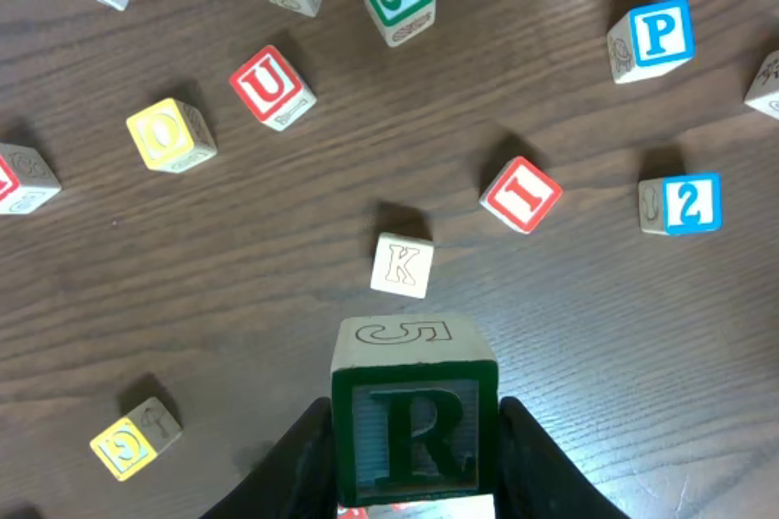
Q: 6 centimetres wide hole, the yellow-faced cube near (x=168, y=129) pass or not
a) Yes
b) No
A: a) Yes
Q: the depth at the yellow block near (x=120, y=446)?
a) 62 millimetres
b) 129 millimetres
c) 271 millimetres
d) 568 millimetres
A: c) 271 millimetres
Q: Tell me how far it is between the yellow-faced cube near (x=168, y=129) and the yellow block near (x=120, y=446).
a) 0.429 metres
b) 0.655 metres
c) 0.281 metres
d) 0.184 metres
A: d) 0.184 metres
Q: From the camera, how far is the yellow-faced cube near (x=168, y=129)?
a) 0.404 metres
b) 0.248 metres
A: b) 0.248 metres
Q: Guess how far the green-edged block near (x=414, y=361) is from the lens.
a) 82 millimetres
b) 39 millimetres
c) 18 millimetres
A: a) 82 millimetres
